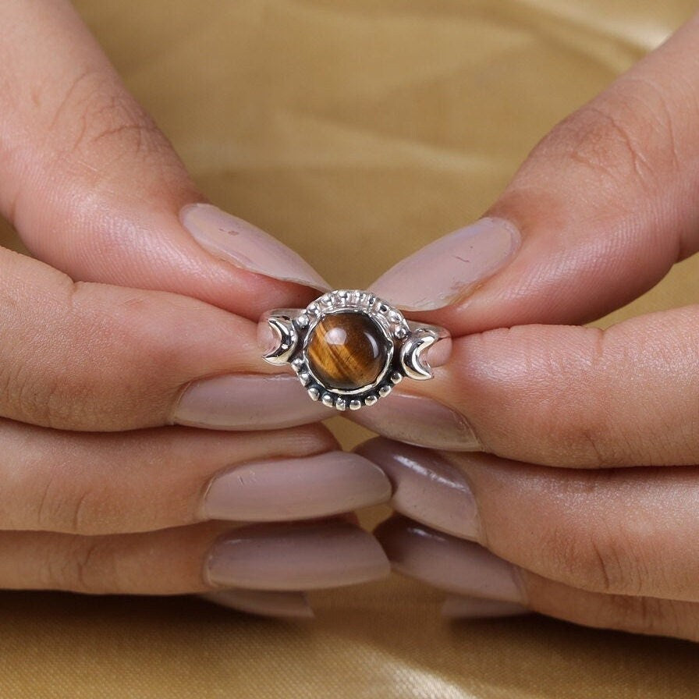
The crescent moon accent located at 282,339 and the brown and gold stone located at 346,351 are 0.007 metres apart.
